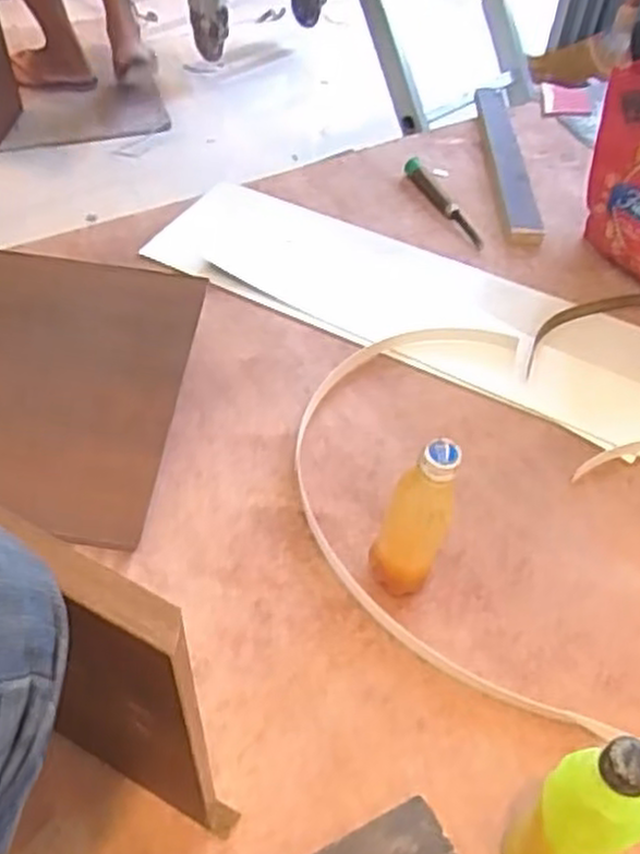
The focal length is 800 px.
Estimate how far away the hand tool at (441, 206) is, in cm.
115.1
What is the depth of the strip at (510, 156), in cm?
121.5
